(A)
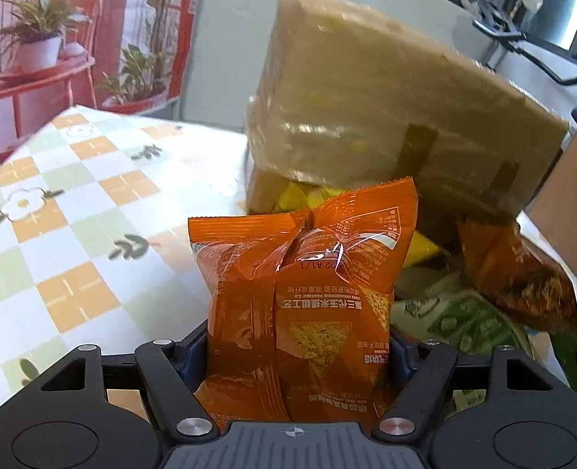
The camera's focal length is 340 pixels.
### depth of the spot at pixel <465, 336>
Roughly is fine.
About 7 in from the camera.

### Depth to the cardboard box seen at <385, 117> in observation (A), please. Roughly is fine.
Approximately 9 in.

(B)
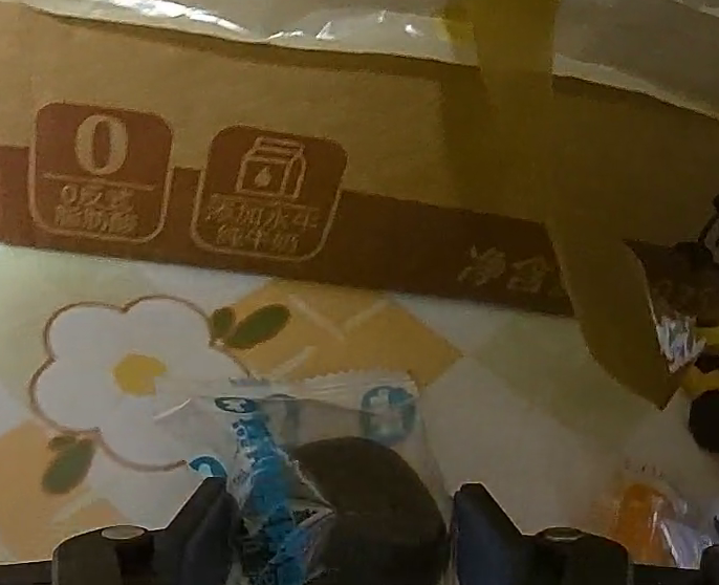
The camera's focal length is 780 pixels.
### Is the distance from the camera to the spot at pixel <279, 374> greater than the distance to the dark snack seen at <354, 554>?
yes

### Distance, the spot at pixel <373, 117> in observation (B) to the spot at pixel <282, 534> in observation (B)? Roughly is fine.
Somewhere around 4 in.

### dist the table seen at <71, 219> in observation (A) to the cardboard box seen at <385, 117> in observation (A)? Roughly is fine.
It's about 11 in.

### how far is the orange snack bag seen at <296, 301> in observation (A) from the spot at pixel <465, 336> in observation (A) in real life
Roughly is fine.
Somewhere around 5 in.

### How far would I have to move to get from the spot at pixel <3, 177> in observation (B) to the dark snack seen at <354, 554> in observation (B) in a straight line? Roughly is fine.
About 5 in, straight-line.

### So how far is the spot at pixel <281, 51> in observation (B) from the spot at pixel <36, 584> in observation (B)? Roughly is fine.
I get 5 in.

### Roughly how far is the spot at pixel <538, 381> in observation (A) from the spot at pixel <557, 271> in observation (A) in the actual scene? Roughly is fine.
I'd say 8 in.

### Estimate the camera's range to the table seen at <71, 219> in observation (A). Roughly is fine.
It's 11 in away.

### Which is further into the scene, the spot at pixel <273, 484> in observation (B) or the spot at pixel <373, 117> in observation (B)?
Farther: the spot at pixel <373, 117> in observation (B)

